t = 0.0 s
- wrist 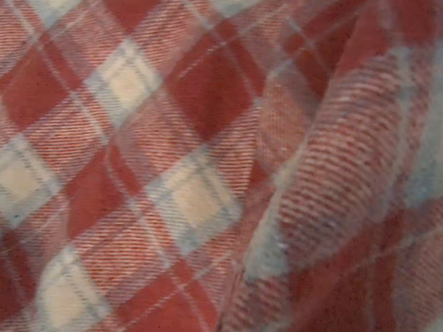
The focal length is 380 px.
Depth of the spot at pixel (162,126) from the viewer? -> Roughly 212 mm
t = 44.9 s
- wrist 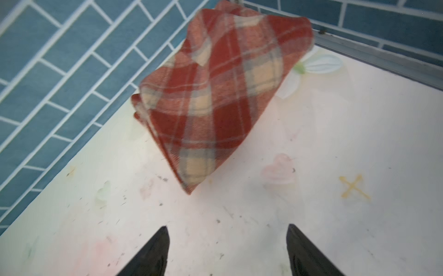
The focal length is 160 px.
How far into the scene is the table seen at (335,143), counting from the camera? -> Roughly 166 mm
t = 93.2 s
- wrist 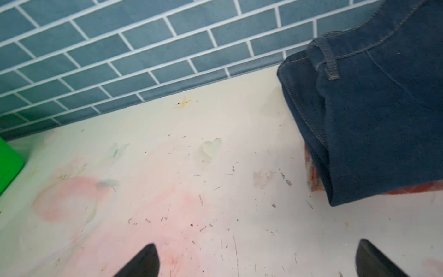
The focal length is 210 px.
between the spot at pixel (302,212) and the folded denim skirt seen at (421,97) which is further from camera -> The spot at pixel (302,212)
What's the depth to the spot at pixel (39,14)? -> Roughly 403 mm
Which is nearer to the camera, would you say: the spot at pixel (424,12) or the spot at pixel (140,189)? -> The spot at pixel (424,12)
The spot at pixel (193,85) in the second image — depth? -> Roughly 240 mm
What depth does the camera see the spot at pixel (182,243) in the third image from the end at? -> Roughly 197 mm
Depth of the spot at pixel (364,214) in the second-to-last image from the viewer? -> Roughly 138 mm
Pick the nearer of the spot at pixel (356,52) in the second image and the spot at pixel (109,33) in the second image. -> The spot at pixel (356,52) in the second image
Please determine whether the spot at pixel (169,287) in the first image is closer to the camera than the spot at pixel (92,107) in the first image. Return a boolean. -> True
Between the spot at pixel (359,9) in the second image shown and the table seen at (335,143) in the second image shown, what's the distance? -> Roughly 193 mm
